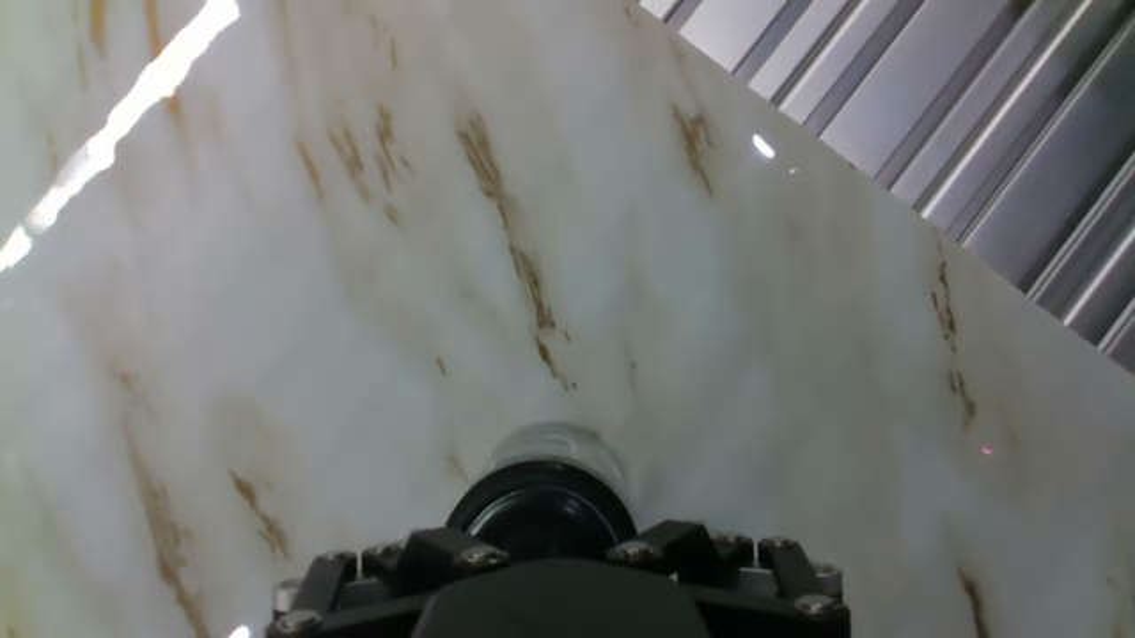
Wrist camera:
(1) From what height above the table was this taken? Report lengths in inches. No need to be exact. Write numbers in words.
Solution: Fourteen inches.
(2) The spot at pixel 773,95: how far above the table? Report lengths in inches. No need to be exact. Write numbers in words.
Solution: Zero inches.
